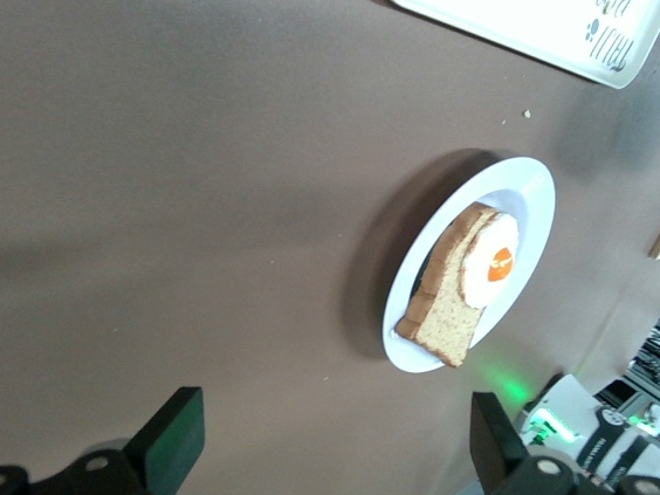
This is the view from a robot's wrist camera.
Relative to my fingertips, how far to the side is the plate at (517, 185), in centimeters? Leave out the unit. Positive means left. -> -13.9
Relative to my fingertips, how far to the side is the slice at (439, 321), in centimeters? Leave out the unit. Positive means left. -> -7.2
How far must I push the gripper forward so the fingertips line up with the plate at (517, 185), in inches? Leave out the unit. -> 9.1
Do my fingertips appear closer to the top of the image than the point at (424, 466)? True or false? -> True.
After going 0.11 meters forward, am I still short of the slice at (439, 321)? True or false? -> True.
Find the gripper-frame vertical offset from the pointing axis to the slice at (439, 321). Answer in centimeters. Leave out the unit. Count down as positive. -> 2.3
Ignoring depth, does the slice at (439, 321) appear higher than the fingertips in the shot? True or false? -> True.
